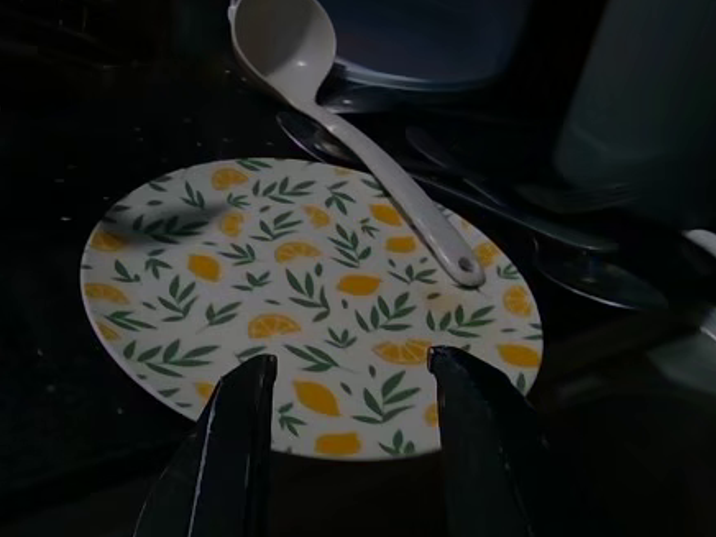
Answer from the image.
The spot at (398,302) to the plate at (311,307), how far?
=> Approximately 39 millimeters
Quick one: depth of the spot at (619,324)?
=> Approximately 342 millimeters
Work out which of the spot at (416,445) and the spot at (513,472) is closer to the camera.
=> The spot at (513,472)
